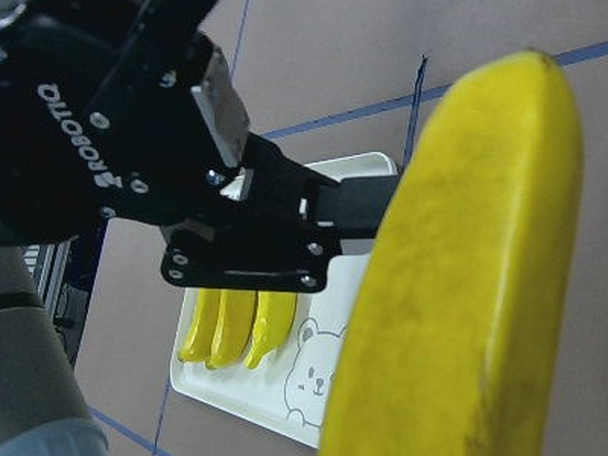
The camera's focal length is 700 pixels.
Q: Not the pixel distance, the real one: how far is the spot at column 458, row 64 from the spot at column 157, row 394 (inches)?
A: 23.2 in
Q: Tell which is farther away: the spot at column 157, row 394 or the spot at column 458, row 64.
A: the spot at column 157, row 394
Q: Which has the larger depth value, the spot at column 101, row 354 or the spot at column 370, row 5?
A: the spot at column 101, row 354
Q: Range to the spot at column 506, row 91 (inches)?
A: 5.3 in
